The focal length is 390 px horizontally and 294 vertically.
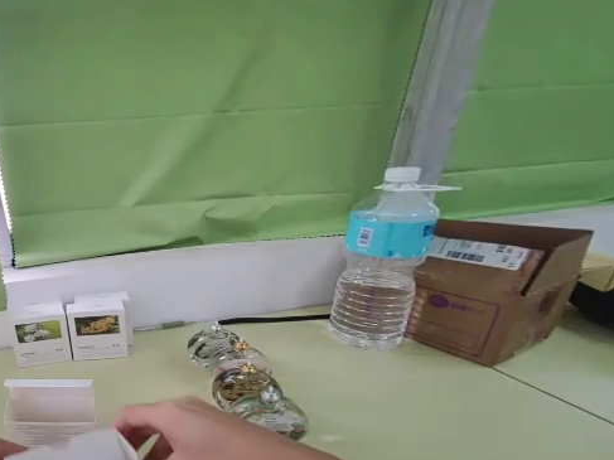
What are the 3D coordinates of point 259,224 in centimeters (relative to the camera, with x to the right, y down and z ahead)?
(-7.8, -1.5, 79.1)

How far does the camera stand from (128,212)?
623mm

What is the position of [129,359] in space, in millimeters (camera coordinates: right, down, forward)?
(-223, 245, 521)

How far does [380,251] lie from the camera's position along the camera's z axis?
1.935ft

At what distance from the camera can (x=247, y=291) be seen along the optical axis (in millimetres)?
685

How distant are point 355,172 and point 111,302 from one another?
1.789ft

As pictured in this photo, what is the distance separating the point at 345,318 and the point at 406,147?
40.5 centimetres

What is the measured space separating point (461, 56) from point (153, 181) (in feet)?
1.65

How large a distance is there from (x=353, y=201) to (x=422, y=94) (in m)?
0.23

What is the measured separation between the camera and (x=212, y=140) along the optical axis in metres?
0.67

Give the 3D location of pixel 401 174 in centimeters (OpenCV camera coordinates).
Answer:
(9.4, -8.4, 58.7)

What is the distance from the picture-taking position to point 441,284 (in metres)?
0.67

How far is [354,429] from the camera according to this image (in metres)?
0.48

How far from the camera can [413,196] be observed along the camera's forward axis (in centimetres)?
60.5

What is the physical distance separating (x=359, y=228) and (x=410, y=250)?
0.06 metres

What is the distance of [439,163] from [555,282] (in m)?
0.33

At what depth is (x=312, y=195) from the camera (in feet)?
2.74

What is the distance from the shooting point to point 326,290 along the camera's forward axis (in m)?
0.78
